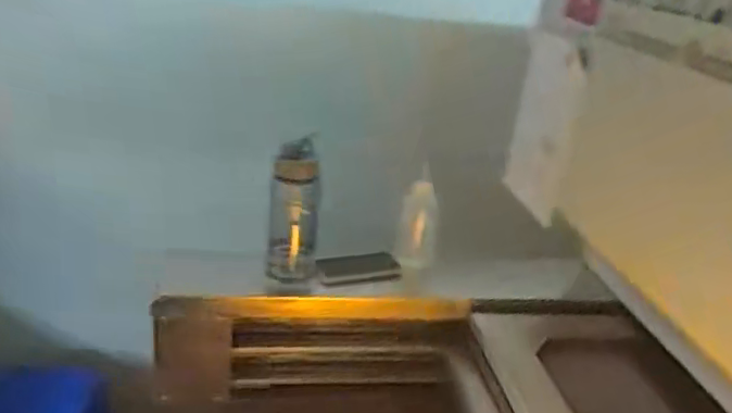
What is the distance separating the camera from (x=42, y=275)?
1632 millimetres

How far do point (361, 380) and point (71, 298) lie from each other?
2.971 feet

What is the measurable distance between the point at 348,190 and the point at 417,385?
1.533 feet

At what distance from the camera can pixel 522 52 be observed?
1041 millimetres

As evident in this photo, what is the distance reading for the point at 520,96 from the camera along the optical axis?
1.120 m

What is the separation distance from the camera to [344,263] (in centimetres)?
119.9

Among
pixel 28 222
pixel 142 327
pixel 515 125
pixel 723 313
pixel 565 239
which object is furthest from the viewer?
pixel 142 327

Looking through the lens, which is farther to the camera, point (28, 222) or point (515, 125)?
point (28, 222)

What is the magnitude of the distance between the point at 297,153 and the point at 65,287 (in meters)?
0.929

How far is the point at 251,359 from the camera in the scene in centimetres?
117.5

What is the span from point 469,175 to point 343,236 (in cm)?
36.1

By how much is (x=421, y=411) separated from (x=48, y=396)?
3.782 ft

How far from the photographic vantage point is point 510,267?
1.389 metres

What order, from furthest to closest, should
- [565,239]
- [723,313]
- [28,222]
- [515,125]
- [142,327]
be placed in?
[142,327], [28,222], [565,239], [515,125], [723,313]

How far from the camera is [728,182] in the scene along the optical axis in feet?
3.034

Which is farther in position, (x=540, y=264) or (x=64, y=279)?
(x=64, y=279)

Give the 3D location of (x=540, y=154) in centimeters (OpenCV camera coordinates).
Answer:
(33.9, -10.0, 120.1)

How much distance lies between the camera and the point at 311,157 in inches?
43.05

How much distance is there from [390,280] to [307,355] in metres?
0.217

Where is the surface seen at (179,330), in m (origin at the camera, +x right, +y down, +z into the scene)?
(-0.338, 0.226, 1.120)

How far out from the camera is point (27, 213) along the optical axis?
1.523 m

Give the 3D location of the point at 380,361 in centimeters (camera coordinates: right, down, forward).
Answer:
(2.9, 30.3, 120.9)
